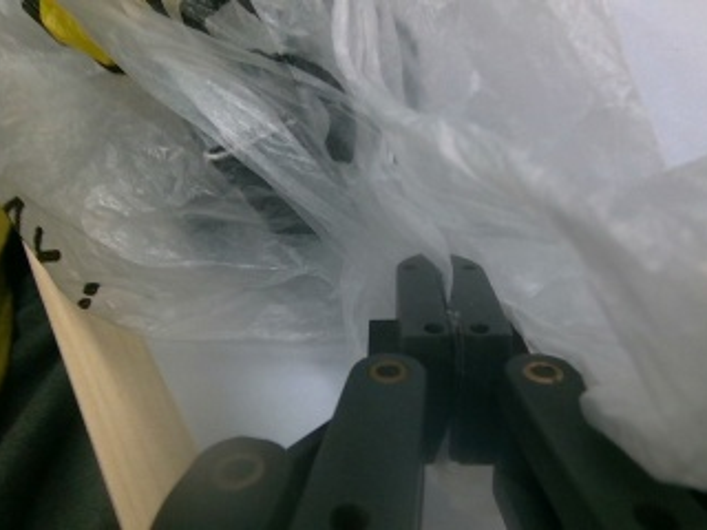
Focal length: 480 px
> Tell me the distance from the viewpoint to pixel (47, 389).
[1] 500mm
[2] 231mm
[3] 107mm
2
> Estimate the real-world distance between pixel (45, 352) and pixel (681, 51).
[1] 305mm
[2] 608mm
1
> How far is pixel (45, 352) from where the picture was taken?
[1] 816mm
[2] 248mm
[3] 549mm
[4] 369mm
2
